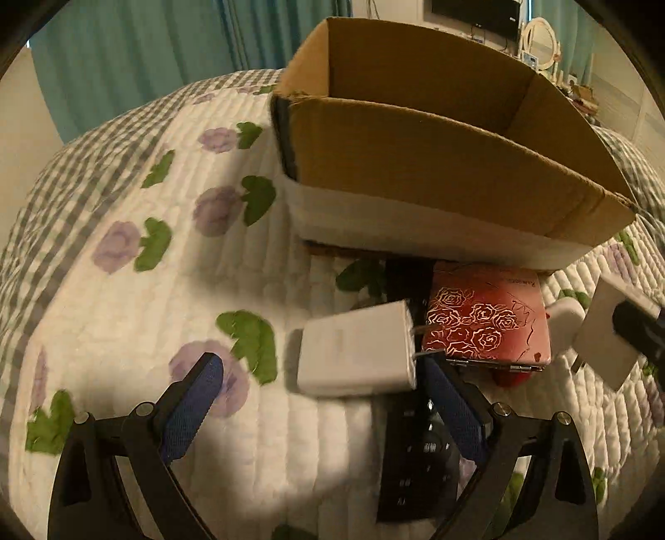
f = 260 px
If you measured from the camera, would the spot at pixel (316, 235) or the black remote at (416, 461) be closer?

the black remote at (416, 461)

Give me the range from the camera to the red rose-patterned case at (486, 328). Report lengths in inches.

approximately 4.2in

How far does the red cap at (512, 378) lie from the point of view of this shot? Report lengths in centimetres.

approximately 10.3cm

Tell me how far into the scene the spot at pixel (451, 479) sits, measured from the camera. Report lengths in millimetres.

approximately 82mm

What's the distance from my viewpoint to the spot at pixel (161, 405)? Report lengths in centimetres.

approximately 6.6cm

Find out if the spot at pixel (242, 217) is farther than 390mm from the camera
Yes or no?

no

